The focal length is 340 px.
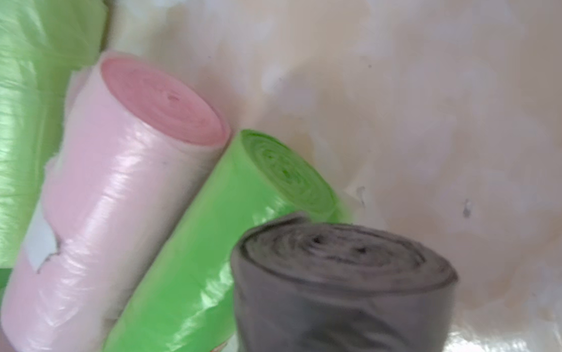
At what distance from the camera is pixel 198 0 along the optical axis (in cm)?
15.9

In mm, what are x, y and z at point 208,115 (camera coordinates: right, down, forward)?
(-29, -22, 148)

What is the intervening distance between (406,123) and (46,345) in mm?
182

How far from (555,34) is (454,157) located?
44 mm

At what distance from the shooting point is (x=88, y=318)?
0.158 meters

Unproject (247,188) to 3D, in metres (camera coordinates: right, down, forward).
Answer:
(-0.010, 0.004, 0.108)

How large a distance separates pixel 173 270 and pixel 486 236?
0.373 ft

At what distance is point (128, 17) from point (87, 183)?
0.086m

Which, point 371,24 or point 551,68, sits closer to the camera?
point 551,68

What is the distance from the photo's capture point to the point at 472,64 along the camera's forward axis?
4.36 inches

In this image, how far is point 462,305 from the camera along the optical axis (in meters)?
0.116

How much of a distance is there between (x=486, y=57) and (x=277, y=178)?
7.8 cm

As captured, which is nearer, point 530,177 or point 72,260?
point 530,177

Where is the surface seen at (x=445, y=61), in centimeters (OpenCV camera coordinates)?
(5.7, -3.6, 11.5)

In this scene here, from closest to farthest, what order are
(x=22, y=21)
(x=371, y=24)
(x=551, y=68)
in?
(x=551, y=68) → (x=371, y=24) → (x=22, y=21)

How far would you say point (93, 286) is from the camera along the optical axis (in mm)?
148

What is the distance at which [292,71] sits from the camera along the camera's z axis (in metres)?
0.142

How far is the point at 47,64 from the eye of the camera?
0.159 m

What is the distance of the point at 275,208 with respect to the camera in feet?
0.344

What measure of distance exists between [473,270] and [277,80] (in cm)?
10.3

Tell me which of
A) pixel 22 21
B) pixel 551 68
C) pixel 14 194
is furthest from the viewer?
pixel 14 194

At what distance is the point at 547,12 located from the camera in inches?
3.95

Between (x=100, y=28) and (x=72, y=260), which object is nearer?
(x=72, y=260)
